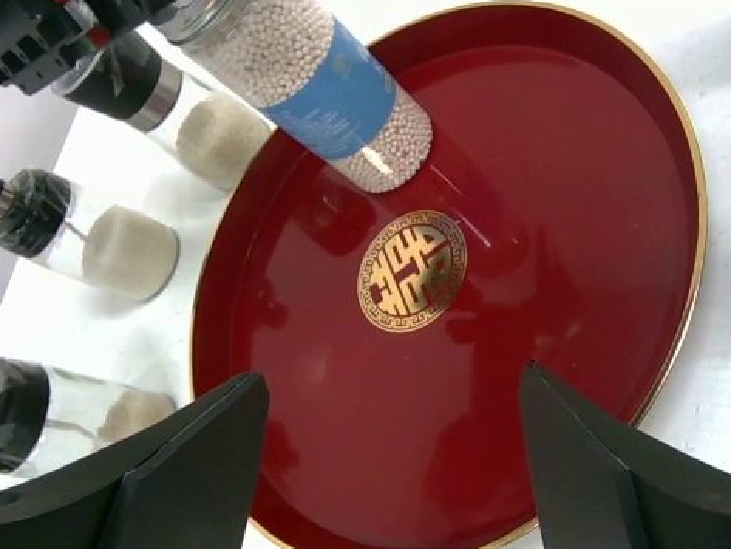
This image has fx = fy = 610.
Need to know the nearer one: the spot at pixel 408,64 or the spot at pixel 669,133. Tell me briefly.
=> Looks like the spot at pixel 669,133.
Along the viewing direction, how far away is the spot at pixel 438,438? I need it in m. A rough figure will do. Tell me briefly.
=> Maybe 0.28 m.
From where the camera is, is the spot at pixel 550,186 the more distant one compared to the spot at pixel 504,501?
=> Yes.
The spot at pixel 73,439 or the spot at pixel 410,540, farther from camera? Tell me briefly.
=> I think the spot at pixel 73,439.
